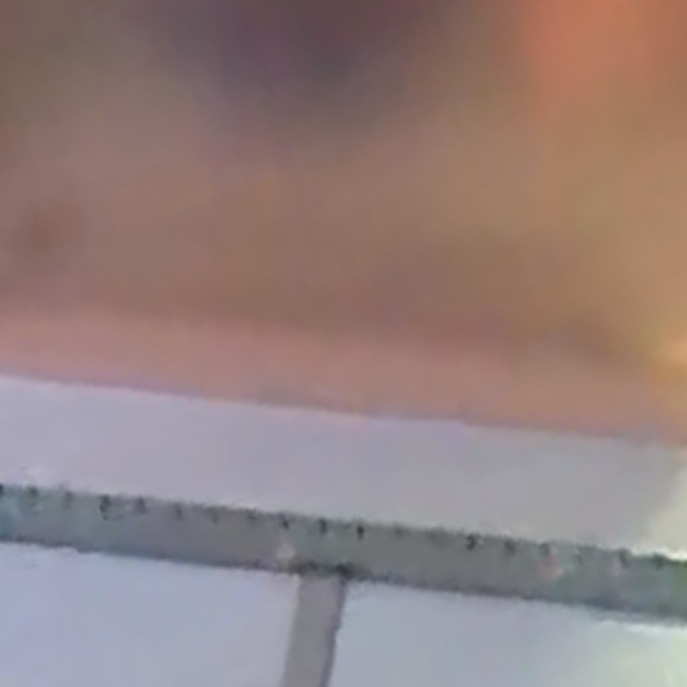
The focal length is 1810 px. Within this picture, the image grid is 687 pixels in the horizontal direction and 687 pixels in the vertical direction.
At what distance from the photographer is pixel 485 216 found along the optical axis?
1.501 meters

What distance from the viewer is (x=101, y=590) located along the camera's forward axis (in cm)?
88.1

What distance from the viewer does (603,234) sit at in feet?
4.748

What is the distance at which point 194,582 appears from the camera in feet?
2.915

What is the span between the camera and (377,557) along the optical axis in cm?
89.9

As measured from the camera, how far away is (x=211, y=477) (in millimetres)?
997

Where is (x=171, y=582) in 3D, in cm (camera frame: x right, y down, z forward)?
(-8.5, 11.8, 88.7)

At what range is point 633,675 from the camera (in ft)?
2.827

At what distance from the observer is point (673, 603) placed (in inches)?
34.43

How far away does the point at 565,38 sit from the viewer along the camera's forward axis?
4.337 feet

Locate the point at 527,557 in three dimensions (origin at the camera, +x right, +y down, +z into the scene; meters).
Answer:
(0.091, 0.106, 0.888)

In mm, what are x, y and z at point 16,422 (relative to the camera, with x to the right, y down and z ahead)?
(-176, 43, 971)
